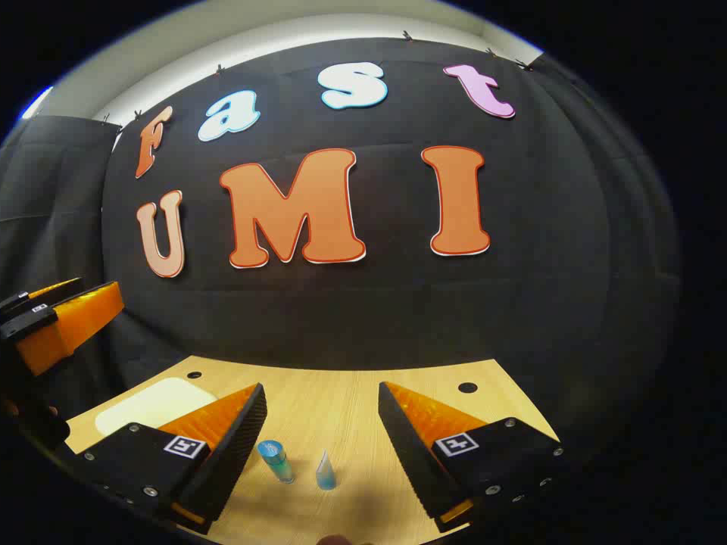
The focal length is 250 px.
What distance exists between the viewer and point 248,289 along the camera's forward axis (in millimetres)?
579

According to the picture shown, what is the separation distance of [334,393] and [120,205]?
3.321 ft

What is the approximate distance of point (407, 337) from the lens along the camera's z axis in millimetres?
604

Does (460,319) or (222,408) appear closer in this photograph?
(222,408)

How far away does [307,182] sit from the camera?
1.679 feet

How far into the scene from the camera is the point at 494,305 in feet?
1.903

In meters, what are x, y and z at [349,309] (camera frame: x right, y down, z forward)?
(-0.031, 0.097, 0.585)

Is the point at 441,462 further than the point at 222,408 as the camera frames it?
No

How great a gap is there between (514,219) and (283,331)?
67.1 cm

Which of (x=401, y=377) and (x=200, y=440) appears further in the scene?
(x=401, y=377)

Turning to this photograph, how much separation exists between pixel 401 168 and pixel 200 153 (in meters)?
0.523

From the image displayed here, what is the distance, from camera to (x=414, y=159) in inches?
19.66

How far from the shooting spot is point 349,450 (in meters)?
0.361

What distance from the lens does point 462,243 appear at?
0.543 metres

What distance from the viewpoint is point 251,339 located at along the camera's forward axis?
0.617 meters

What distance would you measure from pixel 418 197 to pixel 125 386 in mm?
1161

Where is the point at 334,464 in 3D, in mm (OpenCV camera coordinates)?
(-29, 389, 321)
